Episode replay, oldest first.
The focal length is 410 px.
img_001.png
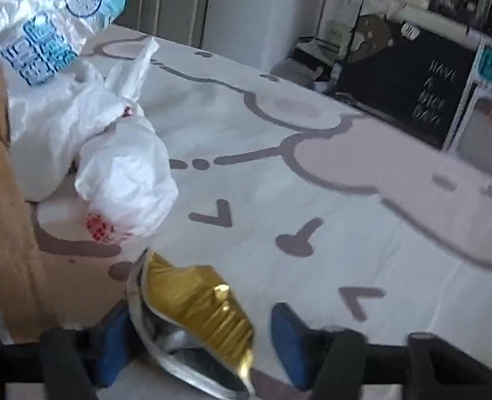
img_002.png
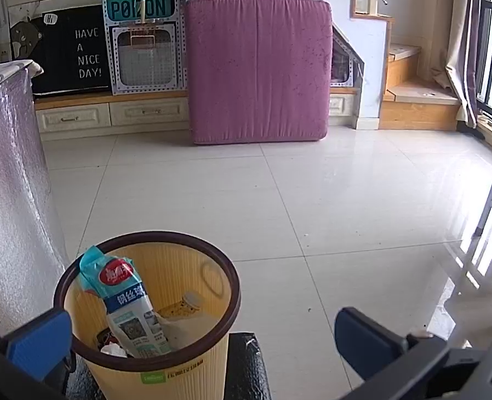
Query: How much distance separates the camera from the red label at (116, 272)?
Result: 53.5 cm
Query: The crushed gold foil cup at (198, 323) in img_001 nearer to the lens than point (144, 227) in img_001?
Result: yes
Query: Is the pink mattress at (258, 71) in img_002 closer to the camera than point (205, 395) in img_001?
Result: no
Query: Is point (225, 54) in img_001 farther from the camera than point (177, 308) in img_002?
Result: yes
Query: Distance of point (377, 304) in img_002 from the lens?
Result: 118.9 cm
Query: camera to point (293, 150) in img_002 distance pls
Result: 211.2 cm
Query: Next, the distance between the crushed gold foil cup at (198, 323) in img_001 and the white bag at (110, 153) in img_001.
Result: 8.7 cm
